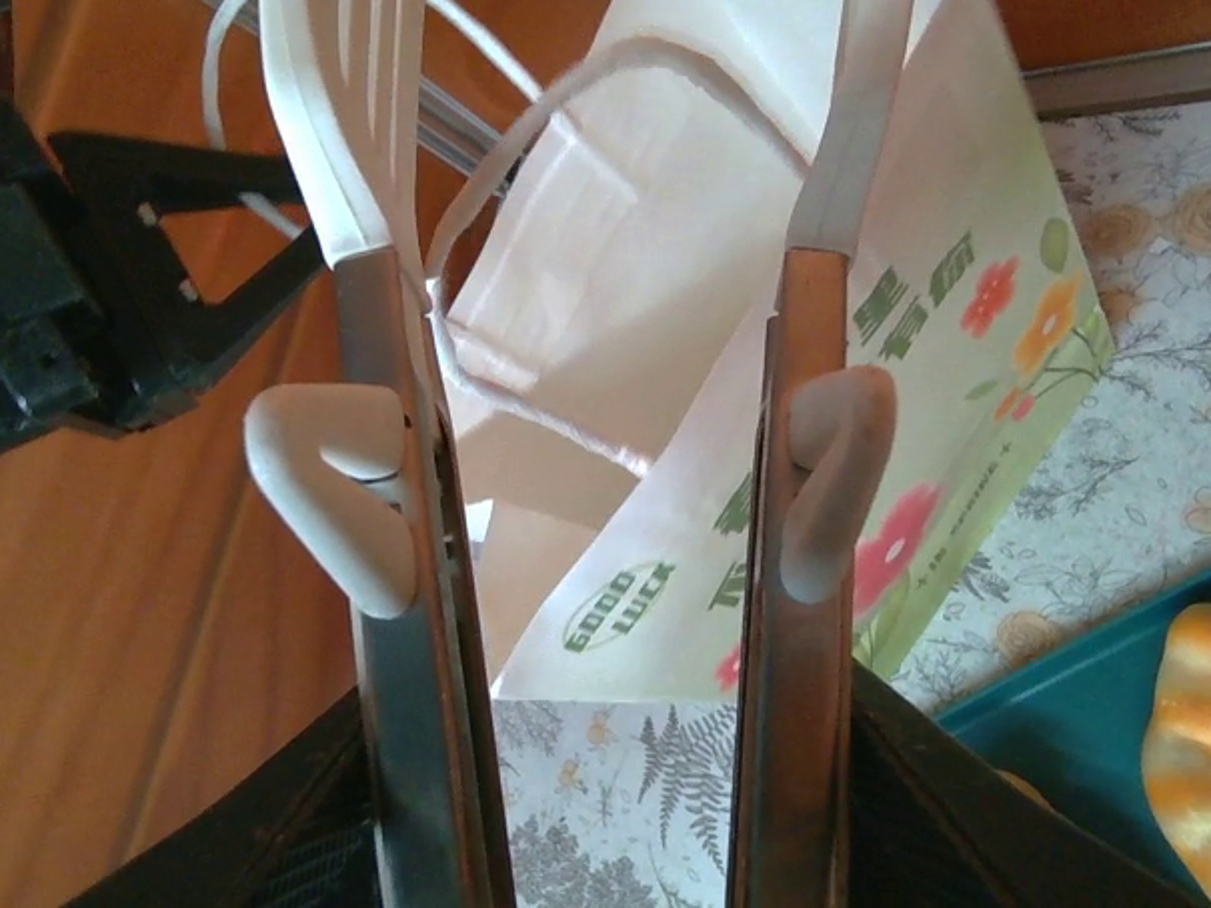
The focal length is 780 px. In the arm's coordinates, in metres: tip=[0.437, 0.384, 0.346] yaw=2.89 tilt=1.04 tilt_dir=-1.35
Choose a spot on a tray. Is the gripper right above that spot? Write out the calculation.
Tray: pixel (1063, 723)
Spot straight below the gripper: (613, 696)
Gap right in the picture ≈ -0.006 m (as if seen from straight overhead; perspective puts the point's pixel right of the landing spot)
Gap up in the picture ≈ 0.007 m (as if seen from straight overhead; perspective puts the point's pixel below the landing spot)
Picture right, in the arm's axes = (cos(yaw), sin(yaw)) = (cos(2.89), sin(2.89)) = (-0.969, 0.249)
Picture up, in the arm's axes = (-sin(yaw), cos(yaw)) = (-0.249, -0.969)
Move = gap right * picture right + gap up * picture up = -0.006 * (-0.969, 0.249) + 0.007 * (-0.249, -0.969) = (0.004, -0.008) m
Target = tip + move = (0.437, 0.384) + (0.004, -0.008) = (0.441, 0.376) m
Distance to move = sqrt(0.004^2 + (-0.008)^2) = 0.009 m
Lined up (within 0.02 m)? 0.009 < 0.02, so yes
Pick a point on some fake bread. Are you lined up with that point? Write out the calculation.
Fake bread: pixel (1187, 753)
Spot straight below the gripper: (613, 696)
Gap right in the picture ≈ 0.037 m
Gap up in the picture ≈ -0.007 m
Picture right, in the arm's axes = (cos(yaw), sin(yaw)) = (cos(2.89), sin(2.89)) = (-0.969, 0.249)
Picture up, in the arm's axes = (-sin(yaw), cos(yaw)) = (-0.249, -0.969)
Move = gap right * picture right + gap up * picture up = 0.037 * (-0.969, 0.249) + (-0.007) * (-0.249, -0.969) = (-0.034, 0.016) m
Target = tip + move = (0.437, 0.384) + (-0.034, 0.016) = (0.403, 0.400) m
Distance to move = sqrt((-0.034)^2 + 0.016^2) = 0.038 m
Lined up (within 0.02 m)? 0.038 >= 0.02, so no
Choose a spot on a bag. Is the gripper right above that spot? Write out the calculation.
Bag: pixel (605, 567)
Spot straight below the gripper: (613, 696)
Gap right in the picture ≈ -0.060 m
Gap up in the picture ≈ 0.039 m
Picture right, in the arm's axes = (cos(yaw), sin(yaw)) = (cos(2.89), sin(2.89)) = (-0.969, 0.249)
Picture up, in the arm's axes = (-sin(yaw), cos(yaw)) = (-0.249, -0.969)
Move = gap right * picture right + gap up * picture up = -0.060 * (-0.969, 0.249) + 0.039 * (-0.249, -0.969) = (0.048, -0.053) m
Target = tip + move = (0.437, 0.384) + (0.048, -0.053) = (0.485, 0.331) m
Distance to move = sqrt(0.048^2 + (-0.053)^2) = 0.072 m
Lined up (within 0.02 m)? 0.072 >= 0.02, so no
